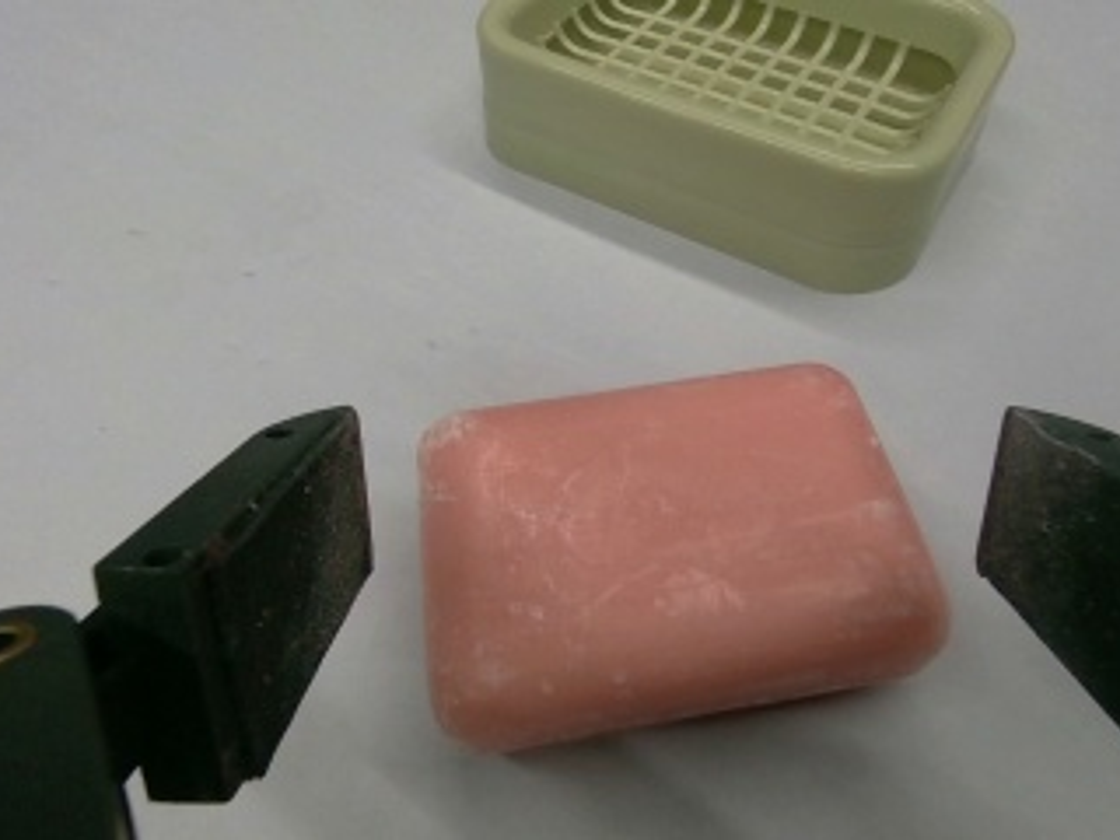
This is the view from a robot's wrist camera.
Query: The pink soap bar — depth, in cm? Return JSON.
Result: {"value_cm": 11.1}
Query: Before I pick it up, is the pink soap bar wider than 2 cm? Return JSON.
Result: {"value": true}
Query: What would the pink soap bar measure tip to tip, in cm? Return JSON.
Result: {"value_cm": 7.4}
